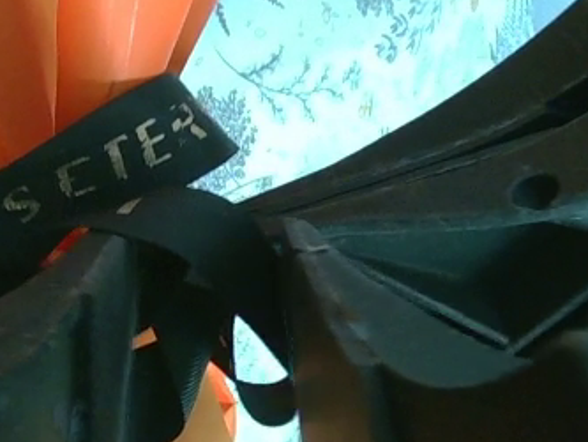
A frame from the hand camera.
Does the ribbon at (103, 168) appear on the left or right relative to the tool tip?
left
